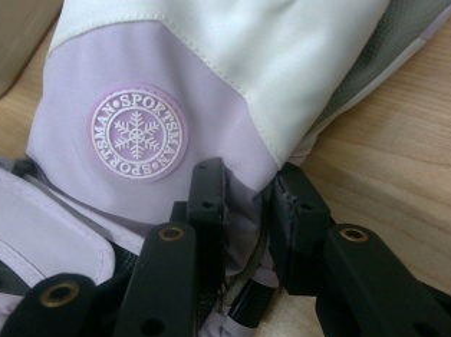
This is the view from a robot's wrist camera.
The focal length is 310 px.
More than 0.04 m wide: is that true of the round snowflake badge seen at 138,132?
No

